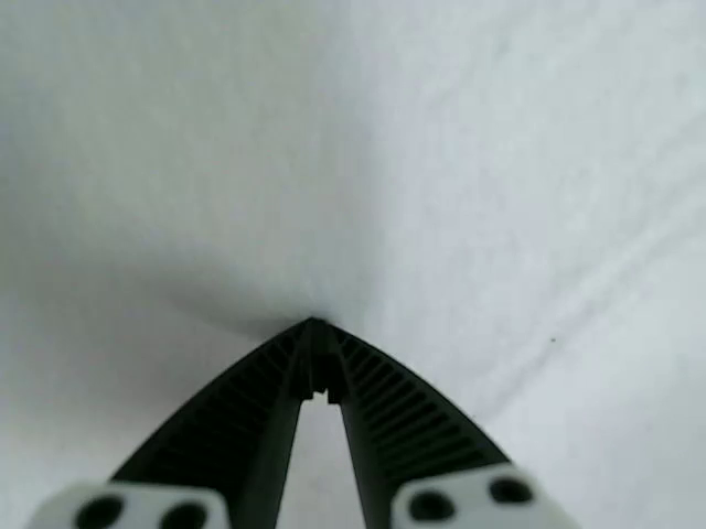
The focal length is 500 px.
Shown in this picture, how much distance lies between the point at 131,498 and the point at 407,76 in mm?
101

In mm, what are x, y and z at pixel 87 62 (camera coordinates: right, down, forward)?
(-57, -44, 113)

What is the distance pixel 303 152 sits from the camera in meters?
0.124

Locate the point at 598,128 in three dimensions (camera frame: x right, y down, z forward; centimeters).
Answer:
(6.5, -3.3, 12.7)

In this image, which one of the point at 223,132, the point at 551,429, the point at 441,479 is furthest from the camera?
the point at 551,429

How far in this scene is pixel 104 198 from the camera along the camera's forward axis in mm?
127

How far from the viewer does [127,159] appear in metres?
0.123

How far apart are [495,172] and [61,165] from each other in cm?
10.8

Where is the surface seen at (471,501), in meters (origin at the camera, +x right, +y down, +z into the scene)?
(0.019, 0.035, 0.073)

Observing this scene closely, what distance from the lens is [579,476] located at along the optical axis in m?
0.182

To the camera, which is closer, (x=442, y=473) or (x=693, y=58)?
(x=442, y=473)

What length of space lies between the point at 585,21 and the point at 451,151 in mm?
41

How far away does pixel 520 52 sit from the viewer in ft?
0.387

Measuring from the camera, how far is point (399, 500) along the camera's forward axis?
0.074 m

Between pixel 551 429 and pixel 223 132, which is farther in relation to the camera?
pixel 551 429

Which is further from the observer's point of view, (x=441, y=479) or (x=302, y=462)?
(x=302, y=462)

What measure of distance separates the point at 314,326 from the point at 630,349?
0.102 m

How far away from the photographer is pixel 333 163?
0.413ft

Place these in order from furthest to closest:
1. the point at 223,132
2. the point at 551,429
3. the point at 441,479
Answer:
the point at 551,429 → the point at 223,132 → the point at 441,479

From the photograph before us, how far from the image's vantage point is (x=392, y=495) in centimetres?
7.8

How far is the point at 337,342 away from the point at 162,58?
0.251ft

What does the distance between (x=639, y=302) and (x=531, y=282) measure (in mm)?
35

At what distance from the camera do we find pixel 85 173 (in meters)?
0.124
